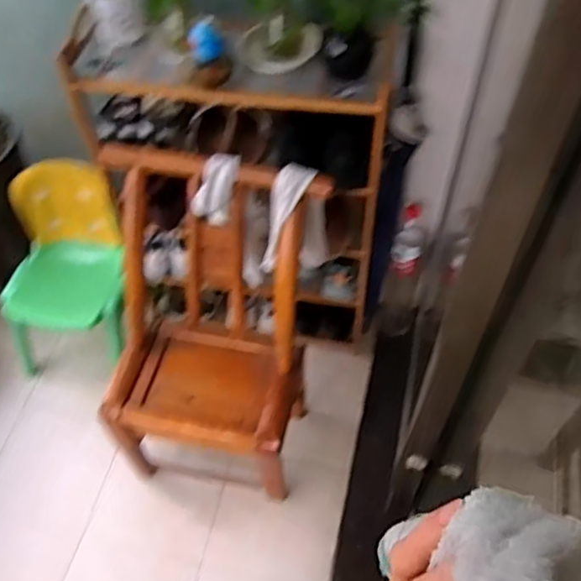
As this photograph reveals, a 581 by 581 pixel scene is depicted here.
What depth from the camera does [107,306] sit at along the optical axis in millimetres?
1490

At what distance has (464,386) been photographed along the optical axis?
869 mm

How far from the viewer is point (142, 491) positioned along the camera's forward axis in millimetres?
1470

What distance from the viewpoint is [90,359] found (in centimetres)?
169.2

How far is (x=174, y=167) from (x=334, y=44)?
364 mm

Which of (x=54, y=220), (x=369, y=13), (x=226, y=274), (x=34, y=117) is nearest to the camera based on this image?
(x=369, y=13)

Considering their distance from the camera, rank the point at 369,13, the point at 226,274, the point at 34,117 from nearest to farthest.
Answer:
the point at 369,13
the point at 226,274
the point at 34,117

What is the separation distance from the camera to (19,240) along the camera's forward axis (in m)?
1.692

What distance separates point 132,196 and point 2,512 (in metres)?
0.859

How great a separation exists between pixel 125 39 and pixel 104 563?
44.52 inches

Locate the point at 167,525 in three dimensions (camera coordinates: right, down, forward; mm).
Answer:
(-294, 562, 1429)

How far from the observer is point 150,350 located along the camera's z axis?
1.347 m

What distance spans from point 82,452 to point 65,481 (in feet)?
0.260

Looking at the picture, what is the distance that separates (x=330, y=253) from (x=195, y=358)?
367 millimetres

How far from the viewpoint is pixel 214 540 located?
1.402 metres

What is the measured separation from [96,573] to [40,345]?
2.104ft

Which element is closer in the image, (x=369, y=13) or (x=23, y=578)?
(x=369, y=13)

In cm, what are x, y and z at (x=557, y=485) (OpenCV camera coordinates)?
(56.3, 41.9, 130.5)

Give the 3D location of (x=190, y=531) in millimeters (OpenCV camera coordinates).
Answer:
(-238, 572, 1416)

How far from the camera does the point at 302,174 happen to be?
3.627ft

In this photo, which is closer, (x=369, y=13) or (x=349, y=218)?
(x=369, y=13)

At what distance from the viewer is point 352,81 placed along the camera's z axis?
3.722 ft
